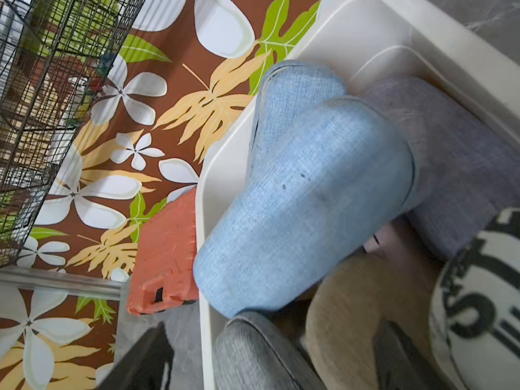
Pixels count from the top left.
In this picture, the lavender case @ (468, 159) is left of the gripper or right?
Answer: Right
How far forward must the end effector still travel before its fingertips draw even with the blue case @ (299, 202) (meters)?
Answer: Around 0.059 m
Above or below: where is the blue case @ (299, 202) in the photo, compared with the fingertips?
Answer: Above
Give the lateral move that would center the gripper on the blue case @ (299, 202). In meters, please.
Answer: Right by 0.017 m
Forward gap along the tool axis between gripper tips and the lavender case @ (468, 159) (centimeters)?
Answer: Around 9.2 cm
